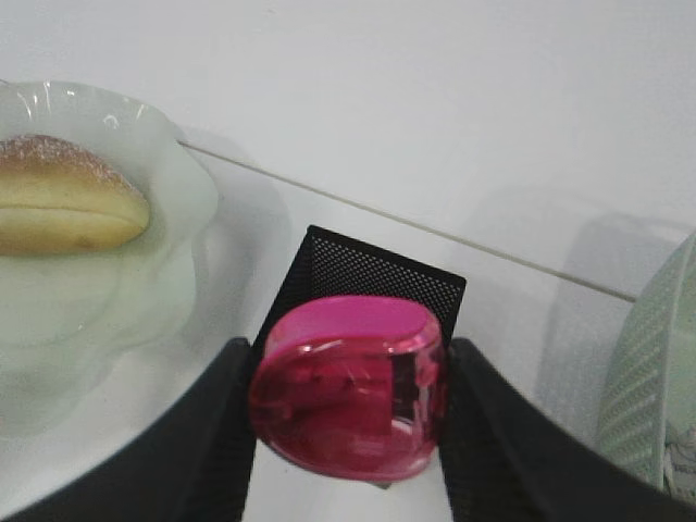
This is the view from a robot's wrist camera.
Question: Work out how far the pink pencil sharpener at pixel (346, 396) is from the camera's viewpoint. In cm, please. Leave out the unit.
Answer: 11

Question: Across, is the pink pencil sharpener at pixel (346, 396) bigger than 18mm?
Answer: yes

